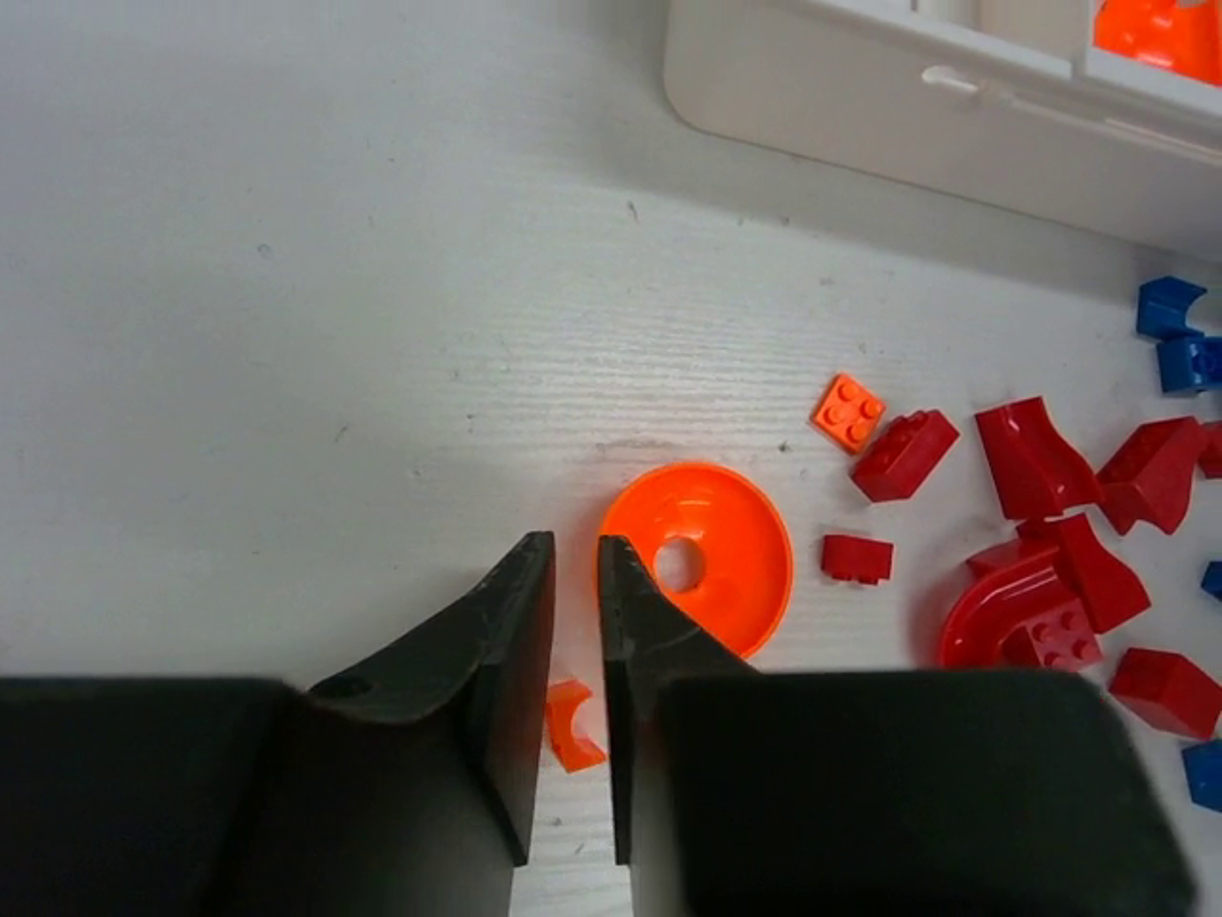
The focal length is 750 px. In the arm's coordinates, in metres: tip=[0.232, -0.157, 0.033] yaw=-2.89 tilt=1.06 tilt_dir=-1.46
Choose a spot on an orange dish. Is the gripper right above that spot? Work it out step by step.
Orange dish: at (736, 545)
Where the gripper would land: (560, 556)
Gap right in the image ≈ 0.043 m
Gap up in the image ≈ 0.002 m
Image right, in the arm's axes = (cos(yaw), sin(yaw)) = (cos(-2.89), sin(-2.89)) = (-0.969, -0.249)
Image up, in the arm's axes = (-sin(yaw), cos(yaw)) = (0.249, -0.969)
Move = gap right × image right + gap up × image up = 0.043 × (-0.969, -0.249) + 0.002 × (0.249, -0.969) = (-0.041, -0.013) m
New position = tip + move = (0.232, -0.157) + (-0.041, -0.013) = (0.191, -0.170) m
Distance to move = √((-0.041)² + (-0.013)²) = 0.043 m
Lined up (within 0.02 m)? 0.043 ≥ 0.02, so no
